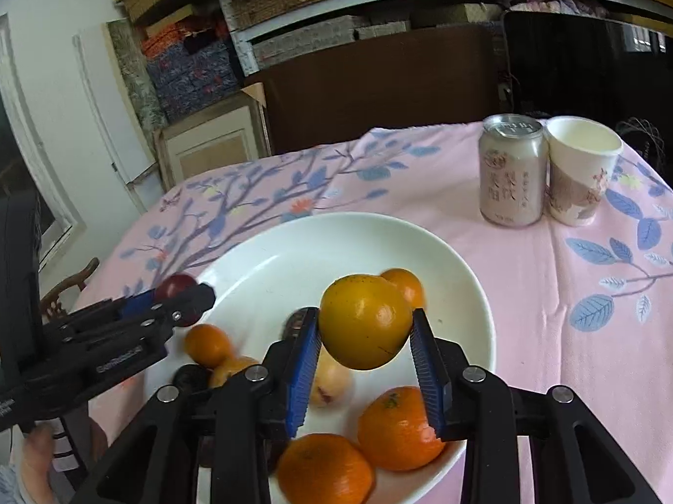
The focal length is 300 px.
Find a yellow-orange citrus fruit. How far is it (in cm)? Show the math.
Location: (365, 328)
Edge pixels: (317, 322), (412, 322)
Apparent size = 412 − 317 = 95 px
Physical size ≈ 3.6 cm
Depth = focal length × physical size / apparent size = 300 × 3.6 / 95 = 11.4 cm
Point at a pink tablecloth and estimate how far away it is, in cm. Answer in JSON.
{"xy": [585, 298], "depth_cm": 17.6}
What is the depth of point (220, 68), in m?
1.032
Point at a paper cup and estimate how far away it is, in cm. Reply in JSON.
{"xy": [581, 171], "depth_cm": 19.3}
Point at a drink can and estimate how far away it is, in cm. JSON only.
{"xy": [512, 171], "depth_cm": 22.1}
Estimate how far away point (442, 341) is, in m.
0.095
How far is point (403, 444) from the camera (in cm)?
11.2
